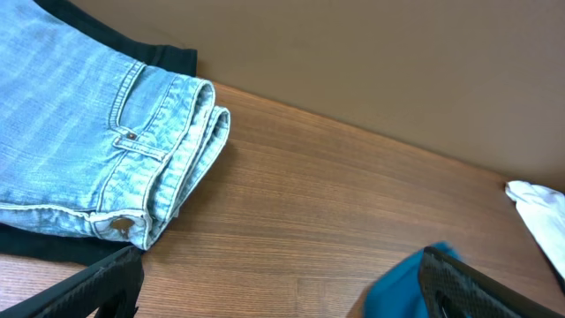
Project the fingertip-to-black garment @ (173, 58) vector onto the approach axis: how long is it?
A. 0.312 meters
B. 0.678 meters
Answer: A.
how far ahead of the gripper tips is the blue fabric @ (115, 126) along its axis
A. 0.110 meters
B. 0.059 meters
C. 0.205 meters
Answer: C.
What lateral offset separates the black garment @ (173, 58) from the gripper's fingertips?
A. 0.140 meters left
B. 0.140 meters right
Answer: A.
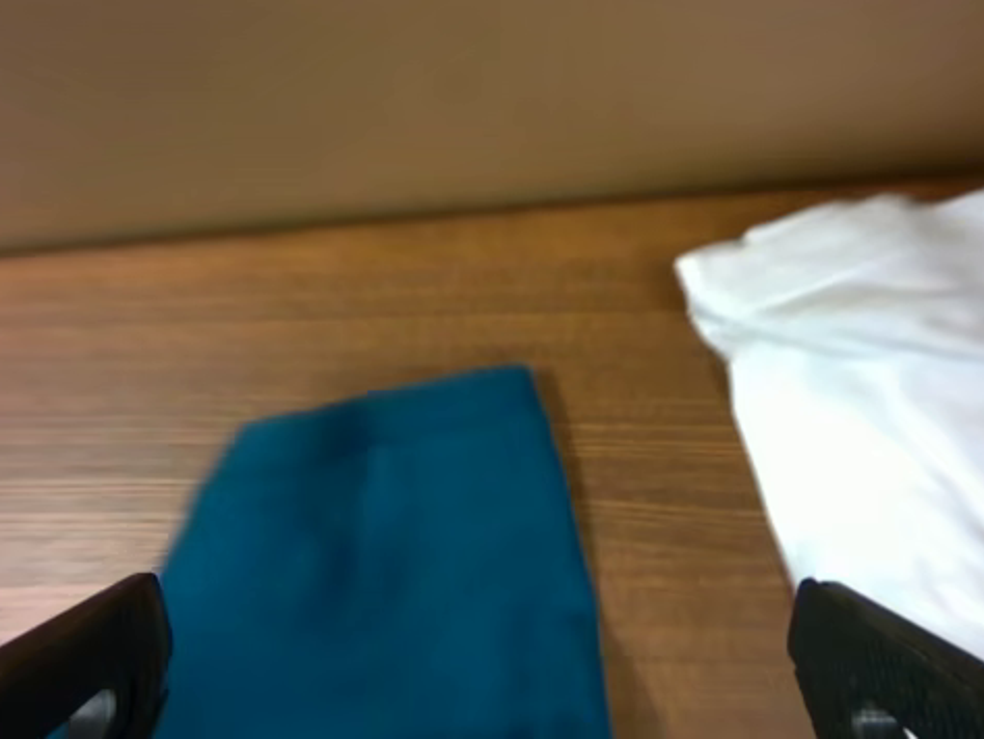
Project the fingertip-to-blue knit fabric @ (378, 590) vector onto the approach axis: how long is it?
A. 0.106 meters
B. 0.075 meters
Answer: A.
how far ahead of the gripper tips is the white garment @ (937, 333) along its axis
A. 0.247 meters
B. 0.139 meters
Answer: B.
What lateral offset separates the white garment @ (937, 333) from the gripper's fingertips?
A. 0.149 meters right
B. 0.149 meters left
Answer: A.
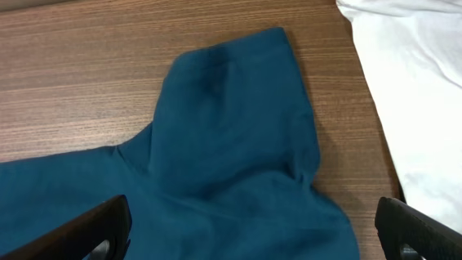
Project the fingertip-to-white garment @ (434, 15) vector onto the approach axis: how long is it?
A. 0.174 meters
B. 0.093 meters
Answer: A.
What lateral offset separates the white garment @ (434, 15) from the gripper's fingertips?
A. 0.153 meters left
B. 0.153 meters right
Answer: B.
